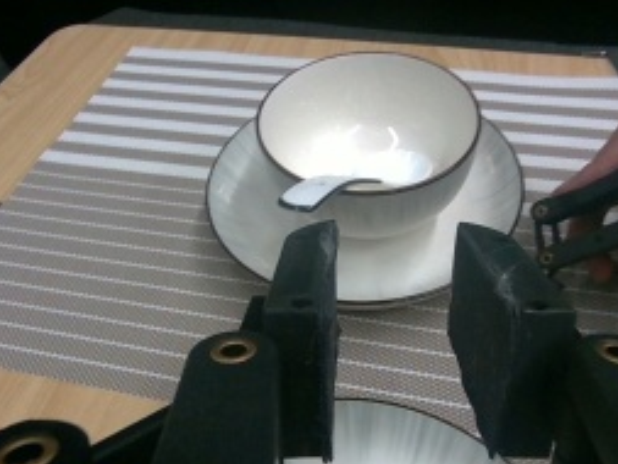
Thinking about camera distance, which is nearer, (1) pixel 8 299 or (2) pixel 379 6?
(1) pixel 8 299

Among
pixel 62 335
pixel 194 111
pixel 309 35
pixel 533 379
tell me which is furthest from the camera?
pixel 309 35

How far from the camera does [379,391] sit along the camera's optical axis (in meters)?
0.253

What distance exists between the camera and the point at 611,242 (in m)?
0.223

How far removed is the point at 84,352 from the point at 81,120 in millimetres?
210

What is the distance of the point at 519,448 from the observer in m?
0.080

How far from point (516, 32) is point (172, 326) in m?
1.303

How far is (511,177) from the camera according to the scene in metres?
0.295

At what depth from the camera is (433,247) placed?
0.293 meters

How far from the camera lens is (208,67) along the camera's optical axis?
1.493 feet

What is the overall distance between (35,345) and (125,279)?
0.057m

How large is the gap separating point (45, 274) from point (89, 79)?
8.10 inches

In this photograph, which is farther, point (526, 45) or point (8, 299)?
point (526, 45)

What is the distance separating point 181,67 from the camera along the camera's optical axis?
459mm

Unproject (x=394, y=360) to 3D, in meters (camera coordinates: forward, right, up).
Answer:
(0.262, 0.043, -0.065)

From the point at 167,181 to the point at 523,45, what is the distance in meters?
1.222

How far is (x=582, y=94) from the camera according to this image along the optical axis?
15.01 inches

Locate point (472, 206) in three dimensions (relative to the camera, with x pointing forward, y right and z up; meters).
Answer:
(0.307, 0.097, 0.015)

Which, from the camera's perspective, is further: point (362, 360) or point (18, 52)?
point (18, 52)

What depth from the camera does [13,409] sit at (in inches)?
10.66

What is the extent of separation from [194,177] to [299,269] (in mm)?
291

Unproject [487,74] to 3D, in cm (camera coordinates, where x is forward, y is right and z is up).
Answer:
(41.0, 14.0, 12.3)

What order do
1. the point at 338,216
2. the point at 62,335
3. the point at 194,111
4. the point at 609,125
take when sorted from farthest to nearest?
the point at 194,111
the point at 609,125
the point at 62,335
the point at 338,216
